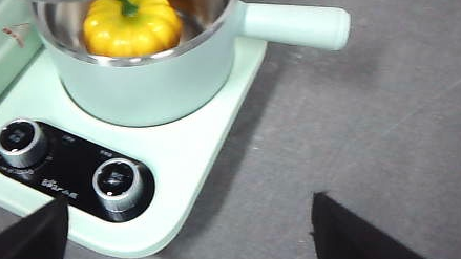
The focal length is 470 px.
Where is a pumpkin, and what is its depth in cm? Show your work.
Location: (132, 23)
Endpoints: (85, 42), (174, 9)
Size in the image = √((174 − 85)² + (42 − 9)²) = 95 px
Physical size ≈ 7.6 cm
Distance from the camera = focal length × physical size / size in the image = 470 × 7.6 / 95 = 37.6 cm
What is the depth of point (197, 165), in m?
0.355
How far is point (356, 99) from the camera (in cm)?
44.8
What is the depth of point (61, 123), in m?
0.383
